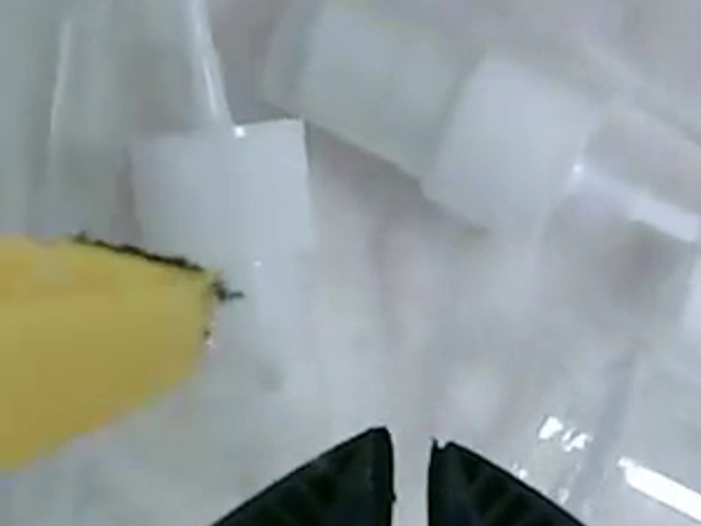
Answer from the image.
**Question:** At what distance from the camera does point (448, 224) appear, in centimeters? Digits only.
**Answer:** 16.4

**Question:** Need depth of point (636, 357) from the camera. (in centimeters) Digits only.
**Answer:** 16.3

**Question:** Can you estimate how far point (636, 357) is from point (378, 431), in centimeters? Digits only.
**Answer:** 4.9

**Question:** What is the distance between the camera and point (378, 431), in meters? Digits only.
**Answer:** 0.139

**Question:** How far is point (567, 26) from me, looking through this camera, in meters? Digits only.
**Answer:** 0.160

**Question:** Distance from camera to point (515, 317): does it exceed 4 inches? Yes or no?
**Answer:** yes

